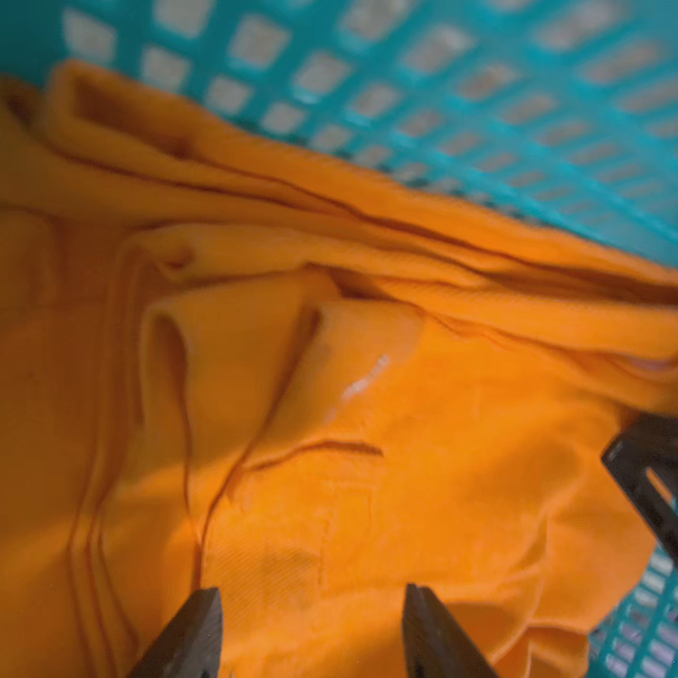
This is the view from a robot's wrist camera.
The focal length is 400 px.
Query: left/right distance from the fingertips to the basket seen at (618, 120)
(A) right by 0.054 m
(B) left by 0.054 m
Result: A
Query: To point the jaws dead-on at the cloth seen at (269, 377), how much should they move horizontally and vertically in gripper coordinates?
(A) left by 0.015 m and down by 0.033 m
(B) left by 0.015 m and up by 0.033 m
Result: B
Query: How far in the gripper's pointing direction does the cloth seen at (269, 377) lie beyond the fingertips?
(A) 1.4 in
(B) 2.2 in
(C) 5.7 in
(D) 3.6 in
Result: A
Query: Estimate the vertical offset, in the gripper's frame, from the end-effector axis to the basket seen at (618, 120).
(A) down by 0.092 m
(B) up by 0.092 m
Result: B
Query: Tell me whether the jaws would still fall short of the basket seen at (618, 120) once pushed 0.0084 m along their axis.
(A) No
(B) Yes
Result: B
